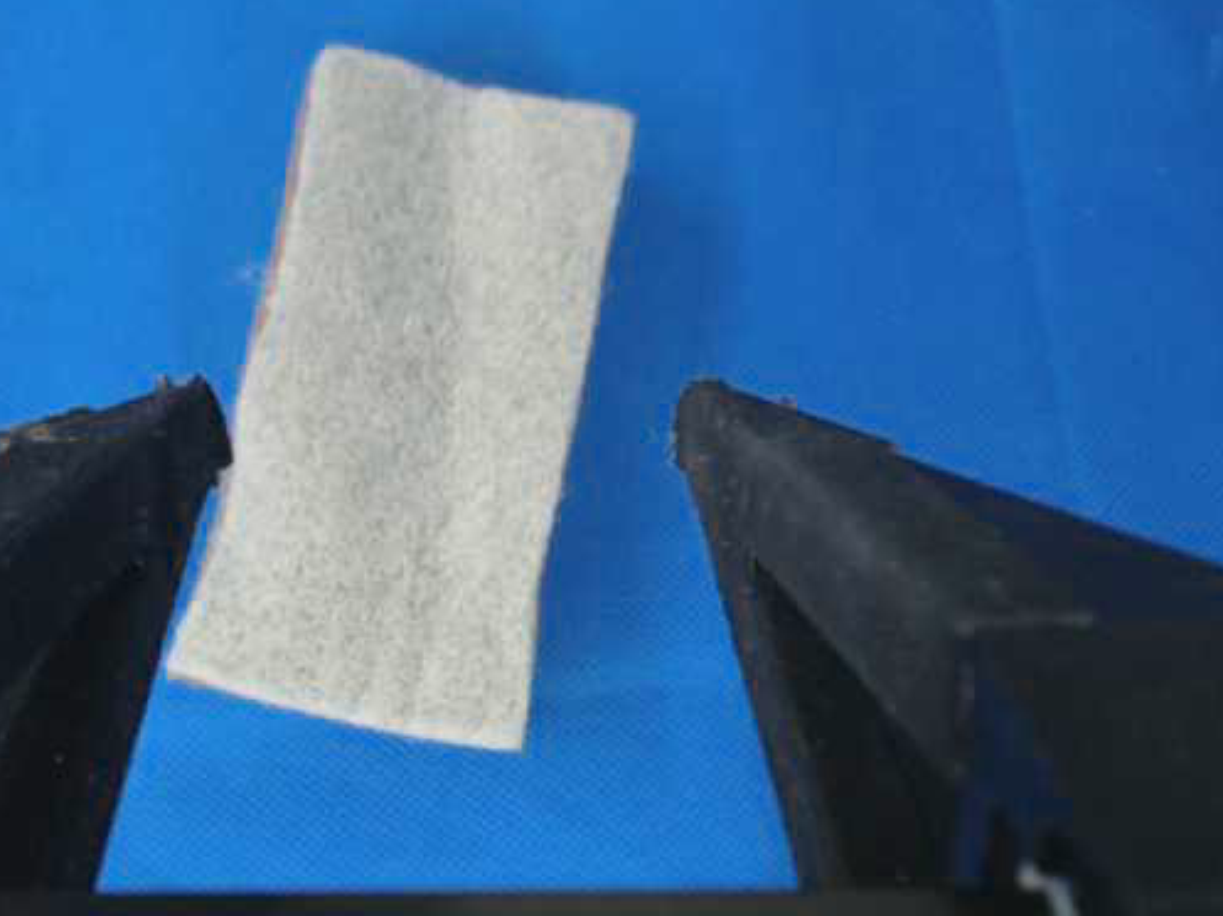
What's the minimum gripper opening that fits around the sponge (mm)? 52 mm
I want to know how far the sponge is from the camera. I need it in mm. 256 mm
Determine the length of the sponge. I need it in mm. 106 mm
